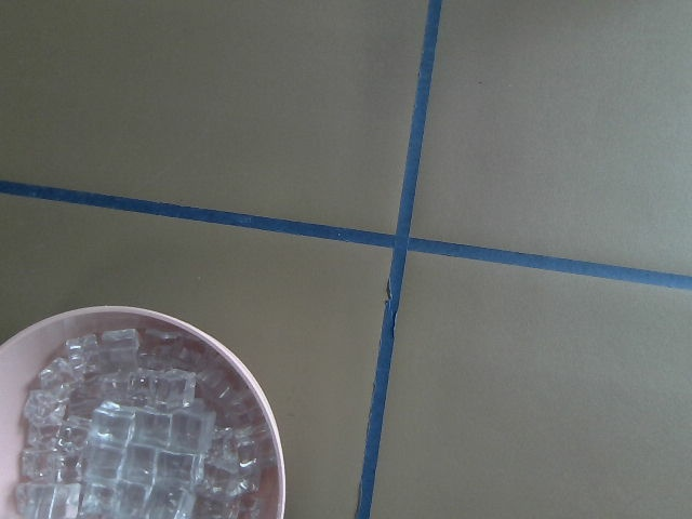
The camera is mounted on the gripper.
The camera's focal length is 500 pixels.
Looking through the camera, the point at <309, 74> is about 0.392 m away.
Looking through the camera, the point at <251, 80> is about 0.394 m away.
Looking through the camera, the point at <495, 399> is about 0.371 m away.
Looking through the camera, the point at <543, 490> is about 0.365 m away.
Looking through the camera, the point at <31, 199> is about 0.393 m away.
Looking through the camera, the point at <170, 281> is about 0.385 m away.
